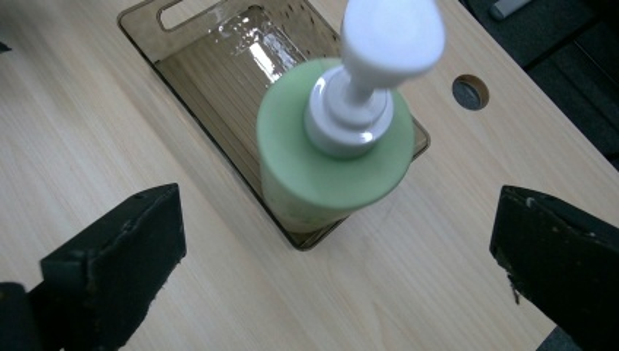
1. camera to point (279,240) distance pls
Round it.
about 32 centimeters
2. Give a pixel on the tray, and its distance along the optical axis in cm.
(219,81), 35 centimeters
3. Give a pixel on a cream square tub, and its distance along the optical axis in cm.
can't see any cream square tub
